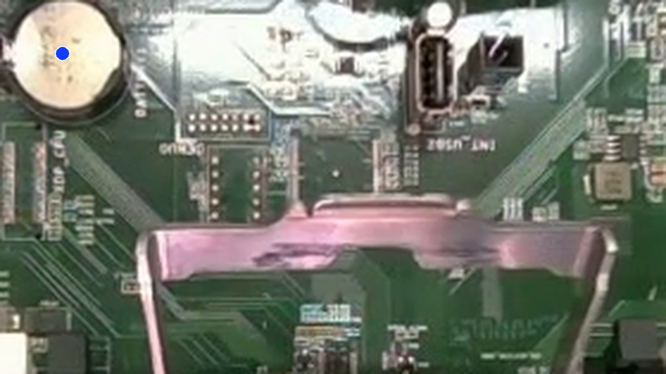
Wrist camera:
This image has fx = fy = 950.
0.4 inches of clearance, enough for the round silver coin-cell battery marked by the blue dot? no
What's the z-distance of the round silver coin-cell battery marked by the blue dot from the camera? 6.6 inches
